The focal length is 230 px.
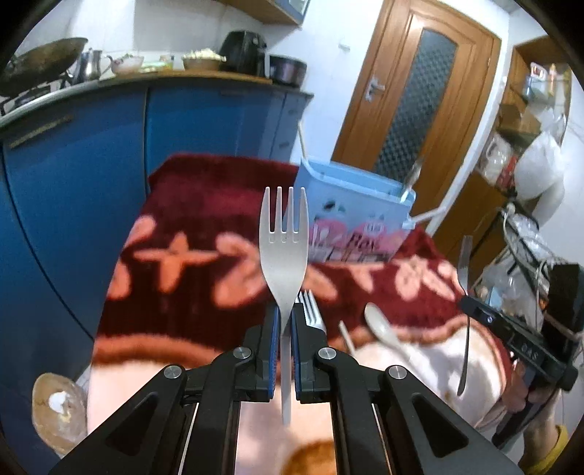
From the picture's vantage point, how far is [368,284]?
0.925ft

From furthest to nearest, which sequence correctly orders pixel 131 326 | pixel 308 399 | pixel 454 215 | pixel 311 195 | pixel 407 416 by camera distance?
pixel 454 215 → pixel 311 195 → pixel 131 326 → pixel 308 399 → pixel 407 416

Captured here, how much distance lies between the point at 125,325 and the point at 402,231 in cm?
35.7

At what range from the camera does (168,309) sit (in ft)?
0.613

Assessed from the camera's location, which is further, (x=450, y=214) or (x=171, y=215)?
(x=450, y=214)

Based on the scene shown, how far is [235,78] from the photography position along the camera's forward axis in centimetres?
58.5

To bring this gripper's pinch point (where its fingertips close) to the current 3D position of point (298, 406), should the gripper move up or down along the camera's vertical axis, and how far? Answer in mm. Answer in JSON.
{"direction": "down", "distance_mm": 92}

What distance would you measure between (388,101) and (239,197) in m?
1.375

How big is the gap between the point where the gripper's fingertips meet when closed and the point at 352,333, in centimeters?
12.4

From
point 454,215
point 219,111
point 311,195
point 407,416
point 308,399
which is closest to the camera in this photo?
point 407,416

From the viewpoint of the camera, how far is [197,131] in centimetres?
61.9

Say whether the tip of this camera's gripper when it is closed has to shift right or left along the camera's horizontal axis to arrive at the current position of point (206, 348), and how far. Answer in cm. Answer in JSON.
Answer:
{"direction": "left", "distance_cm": 6.9}

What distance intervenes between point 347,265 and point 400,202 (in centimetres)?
11.0

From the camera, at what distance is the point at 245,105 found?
0.767 meters

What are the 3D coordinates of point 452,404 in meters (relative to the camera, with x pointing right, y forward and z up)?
(0.192, 0.161, -0.179)

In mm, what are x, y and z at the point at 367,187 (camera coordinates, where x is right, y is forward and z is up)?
(116, 304, 90)

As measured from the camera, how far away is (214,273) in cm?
23.3

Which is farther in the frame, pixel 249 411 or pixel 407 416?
pixel 249 411

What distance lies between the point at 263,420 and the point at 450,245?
1.357m

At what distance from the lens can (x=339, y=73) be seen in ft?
3.696

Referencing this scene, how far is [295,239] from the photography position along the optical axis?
14.1 centimetres

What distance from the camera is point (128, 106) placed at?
13.48 inches

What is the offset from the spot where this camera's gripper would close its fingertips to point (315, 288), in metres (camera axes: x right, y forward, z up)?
(0.032, 0.123, -0.008)

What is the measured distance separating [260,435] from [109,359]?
140 millimetres

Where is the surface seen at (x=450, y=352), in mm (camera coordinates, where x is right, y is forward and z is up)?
(217, 220, -135)

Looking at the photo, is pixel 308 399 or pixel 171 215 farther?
pixel 171 215

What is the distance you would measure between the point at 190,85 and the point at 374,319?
27.63 inches
